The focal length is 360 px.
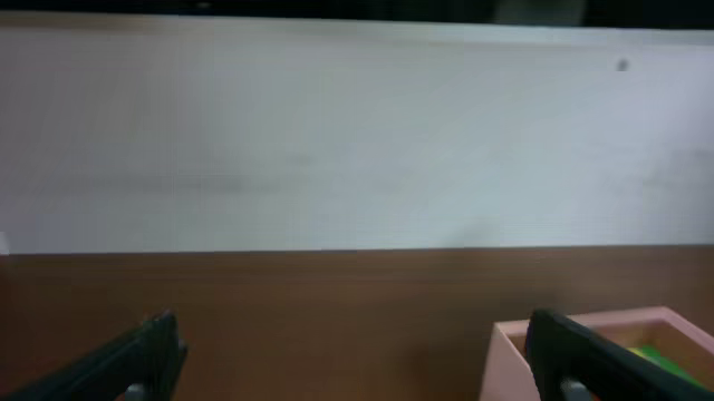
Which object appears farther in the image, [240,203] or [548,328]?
[240,203]

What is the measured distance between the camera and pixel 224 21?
20.76 inches

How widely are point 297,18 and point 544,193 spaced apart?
516mm

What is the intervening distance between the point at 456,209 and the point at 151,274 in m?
0.52

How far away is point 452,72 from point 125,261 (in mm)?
629

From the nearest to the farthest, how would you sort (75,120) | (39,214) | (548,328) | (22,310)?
1. (548,328)
2. (22,310)
3. (75,120)
4. (39,214)

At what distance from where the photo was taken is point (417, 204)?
2.112ft

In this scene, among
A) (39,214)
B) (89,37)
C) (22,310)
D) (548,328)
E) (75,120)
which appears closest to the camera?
(548,328)

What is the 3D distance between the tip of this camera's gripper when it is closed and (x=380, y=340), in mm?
380

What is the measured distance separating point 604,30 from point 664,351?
1.580ft

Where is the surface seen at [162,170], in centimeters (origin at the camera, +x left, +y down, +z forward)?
(32.2, -5.0, 59.2)

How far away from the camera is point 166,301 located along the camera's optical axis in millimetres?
511

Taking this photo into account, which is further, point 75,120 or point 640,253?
point 640,253

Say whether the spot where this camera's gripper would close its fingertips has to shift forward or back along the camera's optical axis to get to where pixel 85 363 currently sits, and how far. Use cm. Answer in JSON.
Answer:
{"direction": "back", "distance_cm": 3.0}

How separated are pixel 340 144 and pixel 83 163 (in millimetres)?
417

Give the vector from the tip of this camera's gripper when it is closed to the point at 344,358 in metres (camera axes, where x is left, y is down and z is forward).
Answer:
(0.015, 0.149, 0.324)

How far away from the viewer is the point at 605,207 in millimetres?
674

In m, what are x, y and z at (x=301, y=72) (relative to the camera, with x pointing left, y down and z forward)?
(0.087, -0.198, 0.558)

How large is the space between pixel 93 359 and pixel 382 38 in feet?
1.85

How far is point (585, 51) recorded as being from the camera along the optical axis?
0.58 metres

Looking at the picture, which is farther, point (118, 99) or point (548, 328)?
point (118, 99)

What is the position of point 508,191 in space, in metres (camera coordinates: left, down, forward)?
(-0.269, -0.018, 0.648)

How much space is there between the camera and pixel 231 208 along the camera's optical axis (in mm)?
622

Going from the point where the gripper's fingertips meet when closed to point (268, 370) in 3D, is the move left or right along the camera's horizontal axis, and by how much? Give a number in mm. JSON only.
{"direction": "left", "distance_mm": 99}

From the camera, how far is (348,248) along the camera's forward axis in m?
0.66

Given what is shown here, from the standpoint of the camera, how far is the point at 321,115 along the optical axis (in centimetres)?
58.1

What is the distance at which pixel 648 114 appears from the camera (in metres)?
0.62
